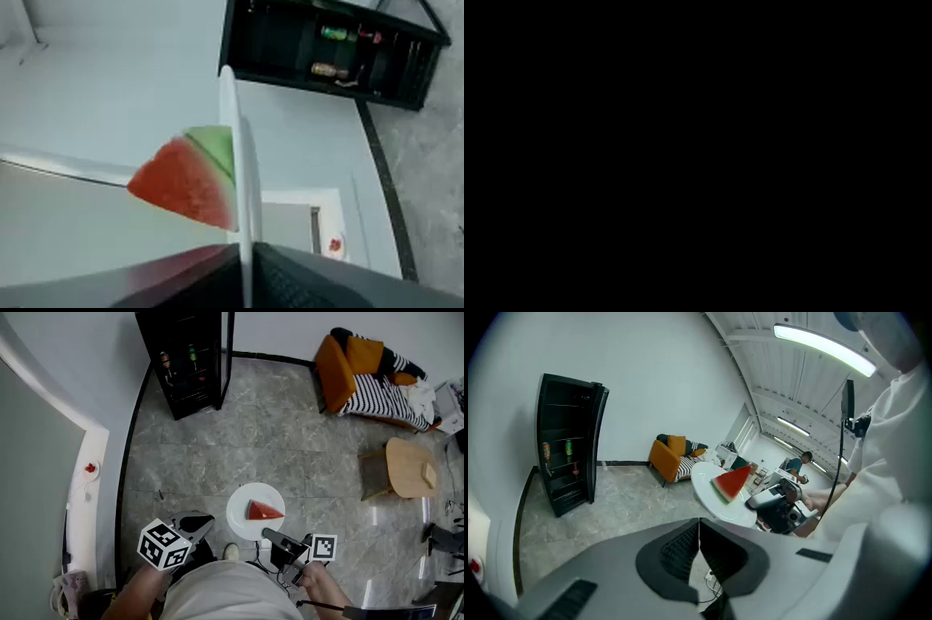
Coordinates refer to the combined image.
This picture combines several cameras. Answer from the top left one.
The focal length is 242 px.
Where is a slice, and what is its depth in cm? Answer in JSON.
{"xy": [185, 179], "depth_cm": 10.8}
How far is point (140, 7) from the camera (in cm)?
151.6
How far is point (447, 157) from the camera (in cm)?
95.1
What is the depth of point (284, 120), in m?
1.499
